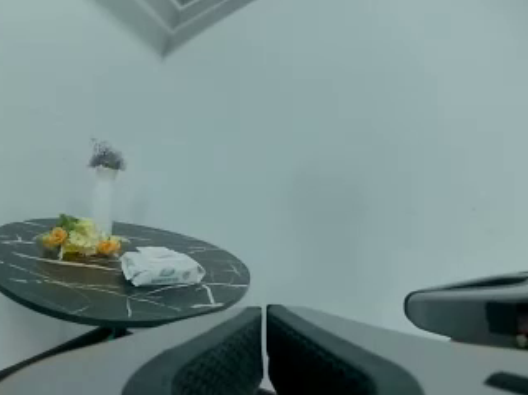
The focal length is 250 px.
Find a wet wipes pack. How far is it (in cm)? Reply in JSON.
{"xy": [162, 264], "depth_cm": 53.5}
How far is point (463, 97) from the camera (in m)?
0.831
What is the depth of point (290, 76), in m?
1.028
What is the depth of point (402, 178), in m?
0.888
